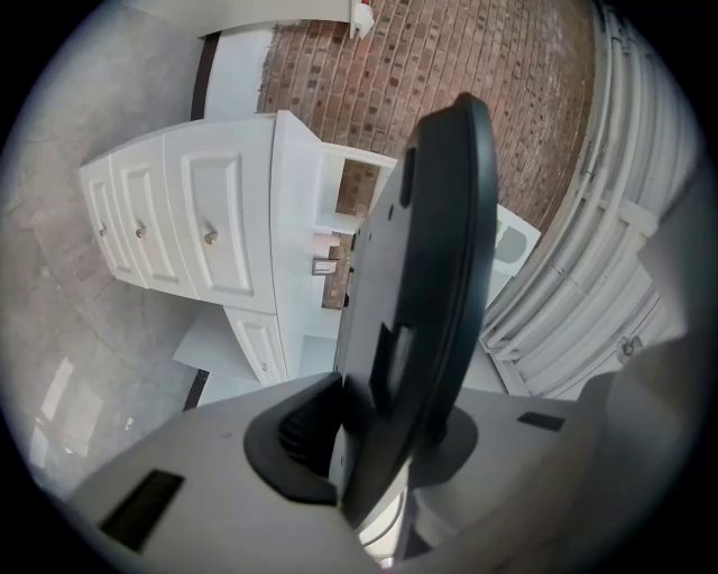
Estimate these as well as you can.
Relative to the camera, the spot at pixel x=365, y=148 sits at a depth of 64.9 cm.
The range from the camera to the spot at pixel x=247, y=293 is 32.4 cm.
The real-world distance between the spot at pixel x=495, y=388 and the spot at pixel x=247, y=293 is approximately 203.3 cm.
